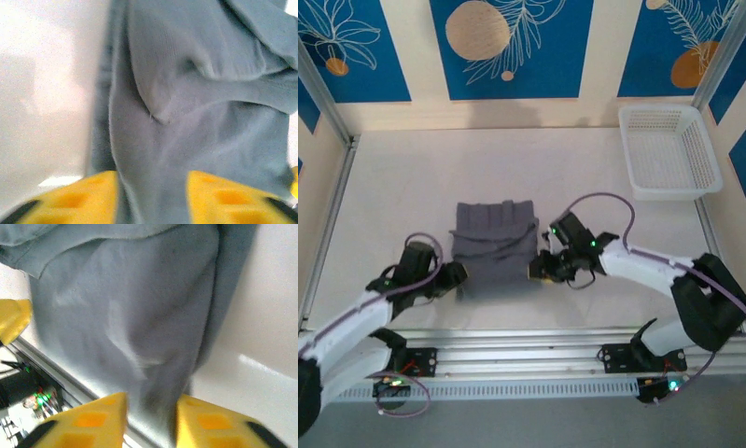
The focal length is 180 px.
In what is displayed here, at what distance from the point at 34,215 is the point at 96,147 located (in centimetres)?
5.7

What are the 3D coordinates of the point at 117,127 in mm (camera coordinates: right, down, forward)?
(-21, 10, 122)

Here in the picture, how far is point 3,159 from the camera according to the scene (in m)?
0.084

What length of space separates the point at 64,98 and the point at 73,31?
0.114 feet

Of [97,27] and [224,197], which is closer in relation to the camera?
[224,197]

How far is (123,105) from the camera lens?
0.123 meters

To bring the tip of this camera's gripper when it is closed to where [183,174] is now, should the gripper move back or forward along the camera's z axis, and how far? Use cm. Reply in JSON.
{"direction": "forward", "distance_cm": 7.4}

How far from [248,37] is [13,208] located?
25.6 cm

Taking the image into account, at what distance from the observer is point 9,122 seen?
8.4cm

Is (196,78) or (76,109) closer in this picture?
(76,109)

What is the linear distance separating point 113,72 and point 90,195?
72mm

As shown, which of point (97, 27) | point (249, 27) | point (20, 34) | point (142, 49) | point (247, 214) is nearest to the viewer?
point (247, 214)

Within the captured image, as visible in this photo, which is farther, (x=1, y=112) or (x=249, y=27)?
(x=249, y=27)

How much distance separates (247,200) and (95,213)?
0.052m

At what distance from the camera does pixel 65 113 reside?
98 mm

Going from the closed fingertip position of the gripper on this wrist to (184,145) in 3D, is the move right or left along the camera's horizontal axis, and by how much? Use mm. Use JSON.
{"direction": "right", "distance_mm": 31}

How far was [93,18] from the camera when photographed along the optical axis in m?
0.100

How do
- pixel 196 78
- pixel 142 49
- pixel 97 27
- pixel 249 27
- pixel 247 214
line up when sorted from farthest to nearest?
pixel 249 27, pixel 196 78, pixel 142 49, pixel 97 27, pixel 247 214

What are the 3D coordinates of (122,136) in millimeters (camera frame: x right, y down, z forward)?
(-18, 17, 125)

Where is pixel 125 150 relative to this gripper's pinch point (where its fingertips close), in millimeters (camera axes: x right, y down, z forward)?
(-18, -8, 34)

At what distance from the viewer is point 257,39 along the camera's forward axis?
0.722 ft

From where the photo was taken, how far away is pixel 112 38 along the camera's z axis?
10.9cm

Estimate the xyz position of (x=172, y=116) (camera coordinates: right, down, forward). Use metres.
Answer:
(0.019, 0.004, 0.153)

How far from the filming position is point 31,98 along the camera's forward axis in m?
0.087

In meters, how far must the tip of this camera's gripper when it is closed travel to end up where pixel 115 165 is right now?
0.037

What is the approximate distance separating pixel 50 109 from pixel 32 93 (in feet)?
0.037

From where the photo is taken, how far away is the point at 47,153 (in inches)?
3.76
